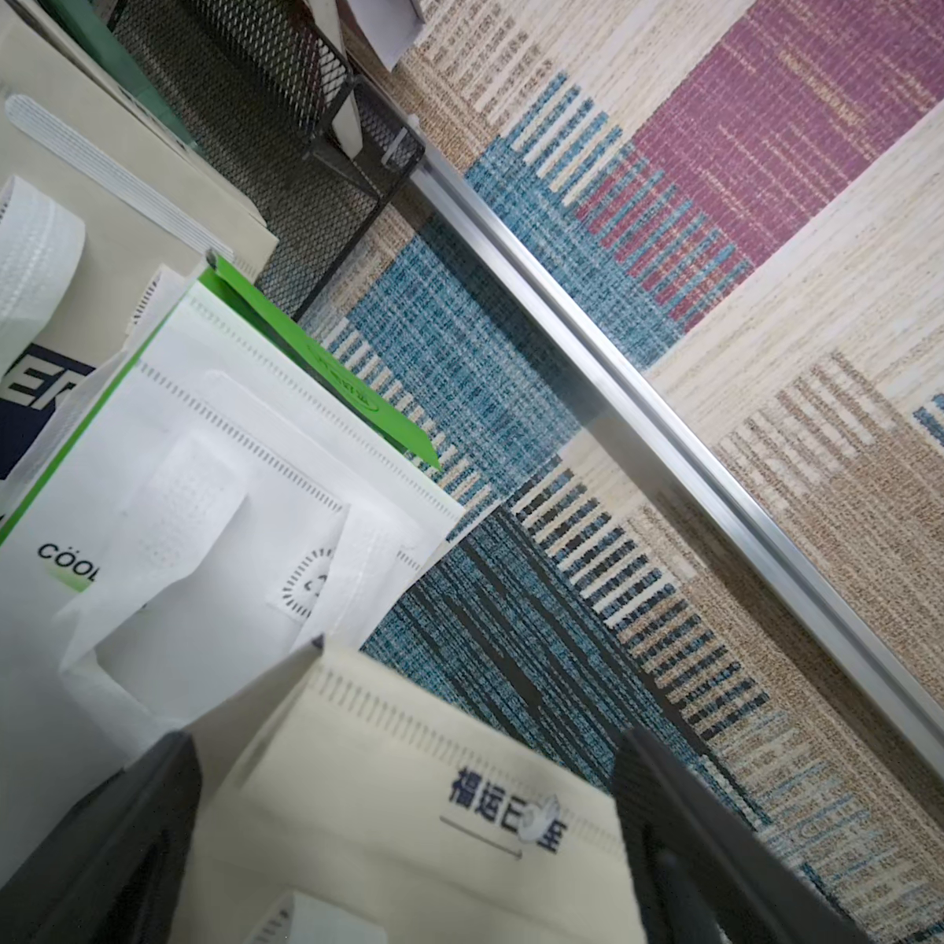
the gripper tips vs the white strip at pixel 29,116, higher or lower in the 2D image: lower
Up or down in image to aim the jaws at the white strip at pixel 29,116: up
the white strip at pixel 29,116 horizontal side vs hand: left
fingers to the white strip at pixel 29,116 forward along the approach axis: 14.0 cm
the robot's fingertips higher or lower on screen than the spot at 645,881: higher
